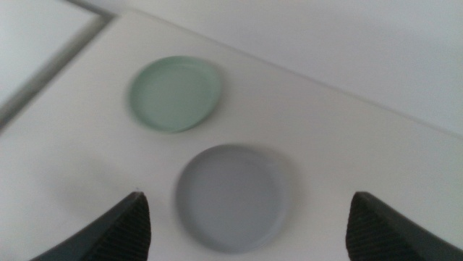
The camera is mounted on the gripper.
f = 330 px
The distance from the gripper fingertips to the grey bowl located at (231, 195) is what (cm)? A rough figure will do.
41
